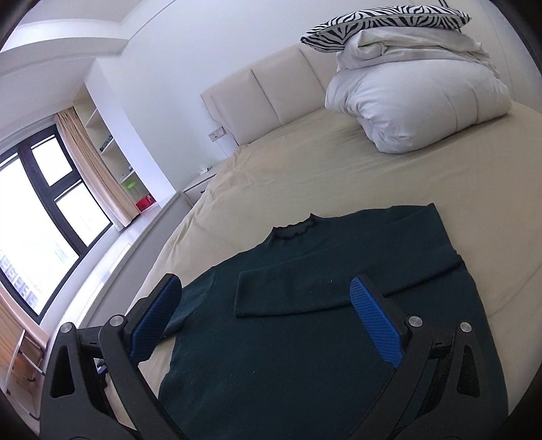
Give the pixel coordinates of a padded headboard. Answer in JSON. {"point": [271, 88]}
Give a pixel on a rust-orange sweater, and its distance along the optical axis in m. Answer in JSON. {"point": null, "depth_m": null}
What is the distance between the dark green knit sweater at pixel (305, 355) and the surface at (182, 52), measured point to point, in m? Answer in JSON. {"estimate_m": 2.488}
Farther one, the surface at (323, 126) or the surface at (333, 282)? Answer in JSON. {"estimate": "surface at (323, 126)"}
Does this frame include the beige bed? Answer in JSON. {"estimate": true}
